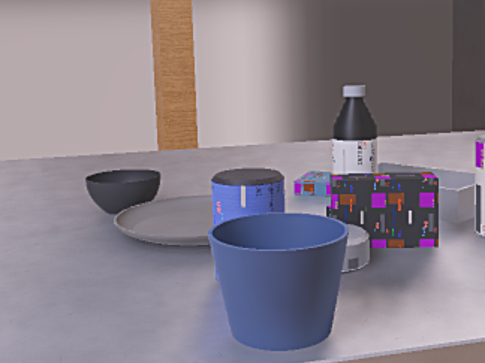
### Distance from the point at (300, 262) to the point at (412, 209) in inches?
12.0

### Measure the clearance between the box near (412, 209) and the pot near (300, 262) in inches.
6.7

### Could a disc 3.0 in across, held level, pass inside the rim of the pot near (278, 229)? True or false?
True

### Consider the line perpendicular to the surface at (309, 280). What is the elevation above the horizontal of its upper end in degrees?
10

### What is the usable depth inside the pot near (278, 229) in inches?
3.1

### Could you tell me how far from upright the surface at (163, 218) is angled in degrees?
88

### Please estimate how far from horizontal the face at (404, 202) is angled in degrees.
90

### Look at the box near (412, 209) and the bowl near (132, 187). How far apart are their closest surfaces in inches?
11.5

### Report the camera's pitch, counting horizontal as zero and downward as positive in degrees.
11

